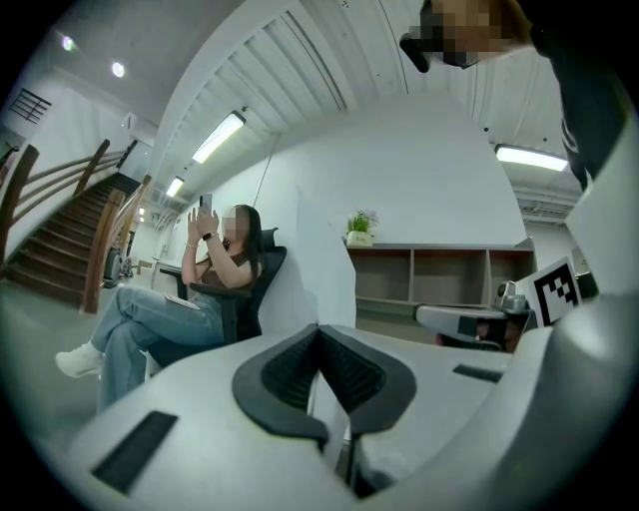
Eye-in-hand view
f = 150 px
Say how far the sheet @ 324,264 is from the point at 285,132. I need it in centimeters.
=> around 237.0 cm
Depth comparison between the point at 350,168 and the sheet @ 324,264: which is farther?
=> the point at 350,168
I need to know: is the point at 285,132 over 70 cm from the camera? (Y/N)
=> Y
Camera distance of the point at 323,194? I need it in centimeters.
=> around 103.8 cm
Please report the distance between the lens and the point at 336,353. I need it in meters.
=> around 0.083 m
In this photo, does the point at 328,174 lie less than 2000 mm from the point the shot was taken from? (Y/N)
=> Y
